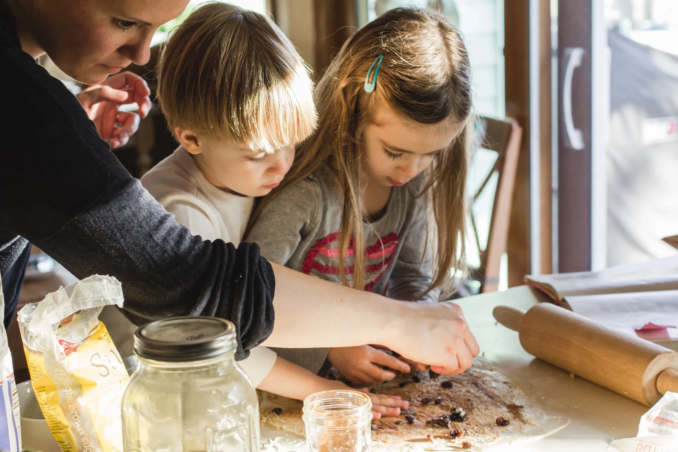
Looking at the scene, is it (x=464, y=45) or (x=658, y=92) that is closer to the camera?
(x=464, y=45)

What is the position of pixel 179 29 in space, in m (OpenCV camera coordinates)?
(-0.27, -0.33, 1.04)

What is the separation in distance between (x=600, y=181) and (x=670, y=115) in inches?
13.5

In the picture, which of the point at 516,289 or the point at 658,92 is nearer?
the point at 516,289

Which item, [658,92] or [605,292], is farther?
[658,92]

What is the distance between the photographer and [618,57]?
236cm

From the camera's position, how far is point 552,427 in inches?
34.2

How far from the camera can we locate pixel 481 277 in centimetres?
249

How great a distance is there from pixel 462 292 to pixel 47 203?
1.80 m

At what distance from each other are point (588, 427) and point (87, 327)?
676 millimetres

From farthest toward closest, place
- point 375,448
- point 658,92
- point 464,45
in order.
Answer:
1. point 658,92
2. point 464,45
3. point 375,448

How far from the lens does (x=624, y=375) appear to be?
3.05ft

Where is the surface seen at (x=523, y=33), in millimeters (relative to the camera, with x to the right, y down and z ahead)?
(721, -753, 2413)

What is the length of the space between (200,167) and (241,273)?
0.49 meters

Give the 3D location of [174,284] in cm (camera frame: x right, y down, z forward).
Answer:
(-18, 6, 66)

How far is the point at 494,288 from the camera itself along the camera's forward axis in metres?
2.32

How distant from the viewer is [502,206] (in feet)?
7.12

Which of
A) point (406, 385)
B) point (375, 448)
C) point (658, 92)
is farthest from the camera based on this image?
point (658, 92)

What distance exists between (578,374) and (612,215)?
1.67 meters

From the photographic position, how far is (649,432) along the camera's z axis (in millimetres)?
744

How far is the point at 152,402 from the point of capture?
507 millimetres

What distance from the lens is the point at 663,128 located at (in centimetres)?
236

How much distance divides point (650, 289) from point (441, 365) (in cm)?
66
